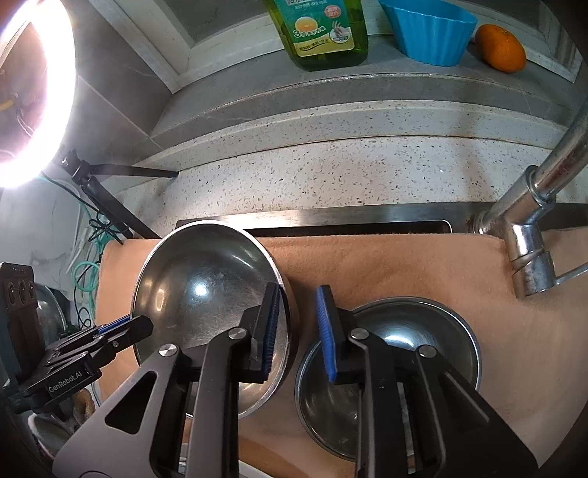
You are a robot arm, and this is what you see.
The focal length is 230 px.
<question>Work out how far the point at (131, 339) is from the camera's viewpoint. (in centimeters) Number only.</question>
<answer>13.0</answer>
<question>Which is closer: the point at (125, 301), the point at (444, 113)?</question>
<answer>point at (444, 113)</answer>
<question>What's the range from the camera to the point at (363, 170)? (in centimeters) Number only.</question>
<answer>24.1</answer>
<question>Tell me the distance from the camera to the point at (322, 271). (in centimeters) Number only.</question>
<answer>18.5</answer>
